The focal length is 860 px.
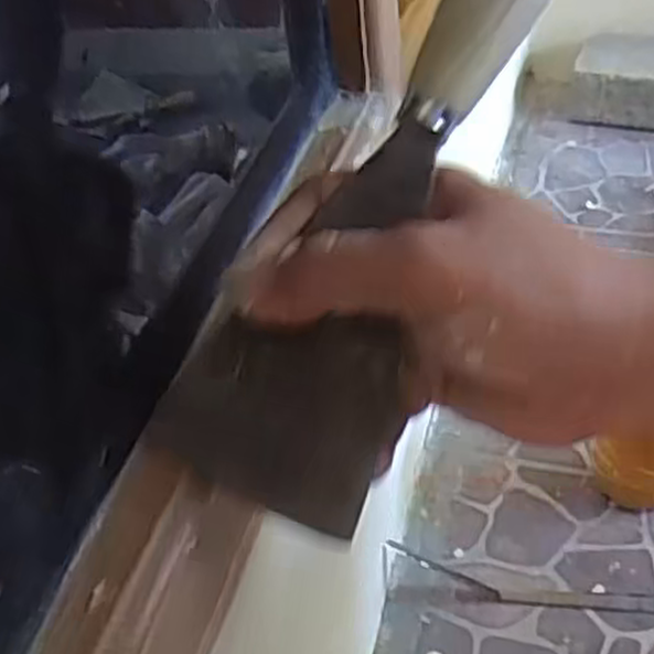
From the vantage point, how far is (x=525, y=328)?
0.722 ft

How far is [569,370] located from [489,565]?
1.256 ft

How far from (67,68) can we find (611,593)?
96.4cm

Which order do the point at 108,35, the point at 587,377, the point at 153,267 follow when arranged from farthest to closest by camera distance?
the point at 108,35
the point at 153,267
the point at 587,377

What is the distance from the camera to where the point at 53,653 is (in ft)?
0.693

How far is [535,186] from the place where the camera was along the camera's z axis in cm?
90.5

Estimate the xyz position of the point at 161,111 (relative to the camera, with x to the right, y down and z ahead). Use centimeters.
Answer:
(-21.3, -27.8, 111.4)

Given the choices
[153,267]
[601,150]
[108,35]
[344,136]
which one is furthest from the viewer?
[108,35]

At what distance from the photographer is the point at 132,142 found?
0.949m

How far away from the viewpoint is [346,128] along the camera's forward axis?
384mm

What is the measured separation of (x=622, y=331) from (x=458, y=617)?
0.380 meters

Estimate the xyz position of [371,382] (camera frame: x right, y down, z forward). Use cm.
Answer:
(1.2, 1.5, 23.8)

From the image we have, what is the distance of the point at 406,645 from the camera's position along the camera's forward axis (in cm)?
54.2

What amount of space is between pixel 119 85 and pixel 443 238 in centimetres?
99.4

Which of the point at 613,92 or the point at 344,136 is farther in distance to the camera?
the point at 613,92

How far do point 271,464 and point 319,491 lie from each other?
1.5 centimetres

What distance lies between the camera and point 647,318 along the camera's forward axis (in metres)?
0.224

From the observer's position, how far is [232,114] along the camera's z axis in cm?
106.6

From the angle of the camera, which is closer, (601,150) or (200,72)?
(601,150)

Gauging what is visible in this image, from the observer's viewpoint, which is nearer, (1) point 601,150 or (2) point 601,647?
(2) point 601,647

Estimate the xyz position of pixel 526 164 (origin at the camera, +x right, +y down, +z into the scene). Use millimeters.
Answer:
(214, -173, 920)

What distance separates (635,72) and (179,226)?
52.2 cm

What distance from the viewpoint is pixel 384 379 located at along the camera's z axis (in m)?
0.238
